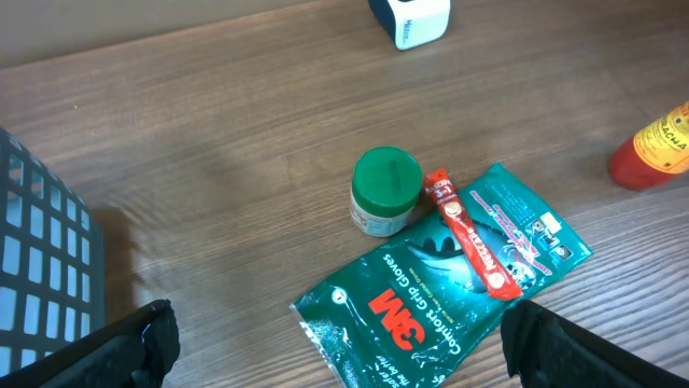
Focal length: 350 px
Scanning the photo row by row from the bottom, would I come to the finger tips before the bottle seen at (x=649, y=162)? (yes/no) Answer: yes
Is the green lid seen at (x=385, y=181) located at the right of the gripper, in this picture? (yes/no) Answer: yes
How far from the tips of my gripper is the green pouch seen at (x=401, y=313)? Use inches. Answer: 10.2 in
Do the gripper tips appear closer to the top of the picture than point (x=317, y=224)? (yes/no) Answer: no
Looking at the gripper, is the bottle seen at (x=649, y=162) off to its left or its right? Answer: right
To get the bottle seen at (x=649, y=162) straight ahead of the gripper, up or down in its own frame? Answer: down
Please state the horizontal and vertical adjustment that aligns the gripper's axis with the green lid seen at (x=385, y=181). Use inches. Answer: 1.5 in right, then 2.3 in down
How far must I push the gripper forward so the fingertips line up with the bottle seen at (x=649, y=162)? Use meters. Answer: 0.280 m
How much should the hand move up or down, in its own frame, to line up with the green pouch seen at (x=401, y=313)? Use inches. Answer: 7.0 in down
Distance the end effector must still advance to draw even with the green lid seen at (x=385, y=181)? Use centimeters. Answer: 22.6 cm
